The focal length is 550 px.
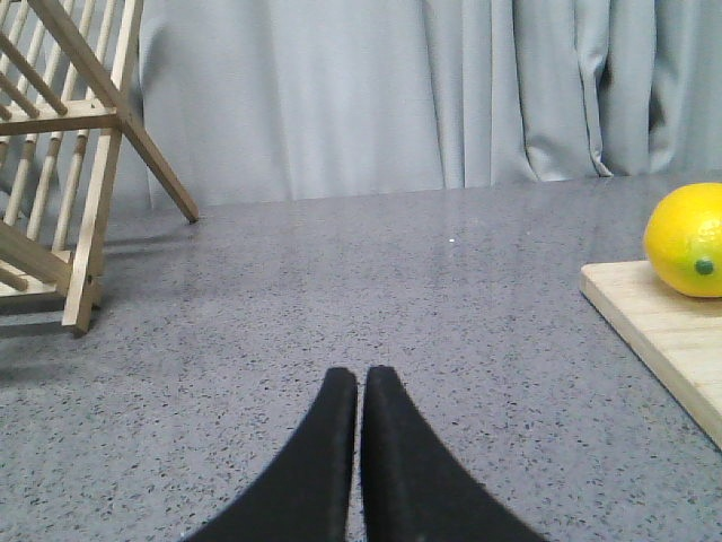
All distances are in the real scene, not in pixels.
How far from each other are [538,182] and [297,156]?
304 mm

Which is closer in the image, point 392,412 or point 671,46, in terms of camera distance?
point 392,412

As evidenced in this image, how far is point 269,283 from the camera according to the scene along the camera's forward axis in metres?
0.452

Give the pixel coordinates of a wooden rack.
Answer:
(67,168)

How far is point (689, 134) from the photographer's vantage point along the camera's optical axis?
0.703m

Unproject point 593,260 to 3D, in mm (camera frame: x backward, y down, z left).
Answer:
(-446, 10, -185)

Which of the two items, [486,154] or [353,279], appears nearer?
[353,279]

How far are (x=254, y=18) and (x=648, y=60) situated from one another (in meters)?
0.451

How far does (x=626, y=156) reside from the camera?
2.263 ft

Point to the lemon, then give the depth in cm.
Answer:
[687, 239], 30.0 cm

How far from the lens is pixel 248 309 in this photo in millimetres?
409

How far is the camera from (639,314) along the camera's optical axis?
0.316m

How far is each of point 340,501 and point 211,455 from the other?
0.209 metres

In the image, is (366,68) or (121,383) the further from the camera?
(366,68)

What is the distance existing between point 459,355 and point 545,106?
447 millimetres

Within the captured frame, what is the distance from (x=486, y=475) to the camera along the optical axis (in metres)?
0.234

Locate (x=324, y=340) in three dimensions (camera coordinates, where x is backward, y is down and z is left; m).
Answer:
(-0.355, 0.059, 0.024)

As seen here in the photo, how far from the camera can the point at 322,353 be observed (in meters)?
0.340

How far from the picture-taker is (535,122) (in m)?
0.687
